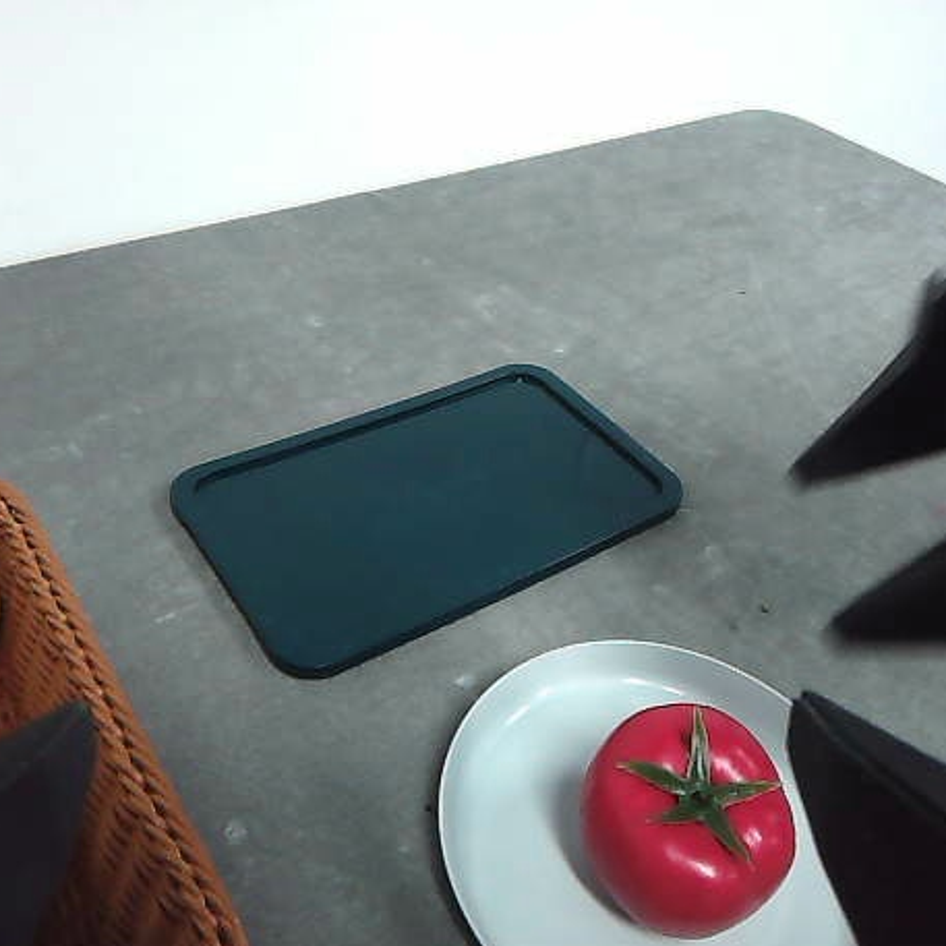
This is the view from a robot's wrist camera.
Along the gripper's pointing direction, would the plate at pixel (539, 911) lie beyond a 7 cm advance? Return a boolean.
true

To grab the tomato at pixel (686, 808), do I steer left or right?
right

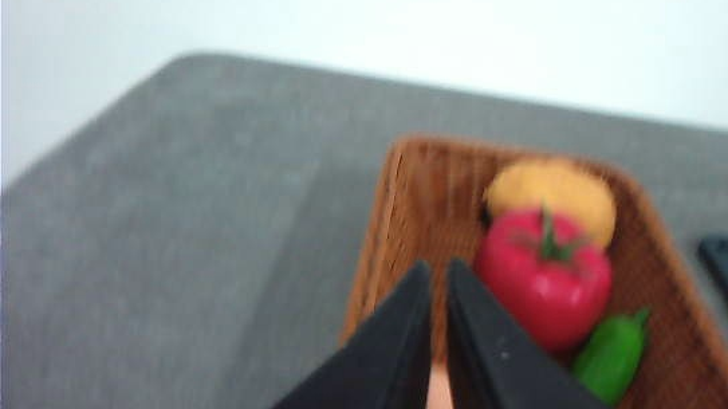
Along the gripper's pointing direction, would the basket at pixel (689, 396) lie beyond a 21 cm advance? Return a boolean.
false

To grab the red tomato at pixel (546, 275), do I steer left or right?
right

